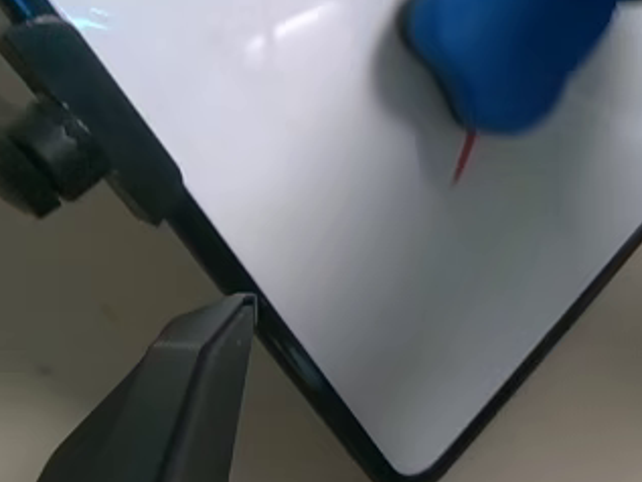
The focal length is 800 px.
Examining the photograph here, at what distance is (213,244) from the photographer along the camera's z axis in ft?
0.434

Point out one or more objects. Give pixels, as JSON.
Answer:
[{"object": "black side knob", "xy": [29, 175]}]

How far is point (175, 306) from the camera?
17.7cm

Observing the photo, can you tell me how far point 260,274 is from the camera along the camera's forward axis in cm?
13.8

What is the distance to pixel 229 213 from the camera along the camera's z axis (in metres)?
0.134

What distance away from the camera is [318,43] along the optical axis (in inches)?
5.61

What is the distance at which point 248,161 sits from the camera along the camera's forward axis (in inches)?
5.33

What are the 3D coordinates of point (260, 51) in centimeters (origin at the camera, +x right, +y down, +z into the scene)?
(-0.9, -3.1, 13.5)

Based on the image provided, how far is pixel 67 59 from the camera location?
0.322 feet

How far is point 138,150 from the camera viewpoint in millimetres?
103
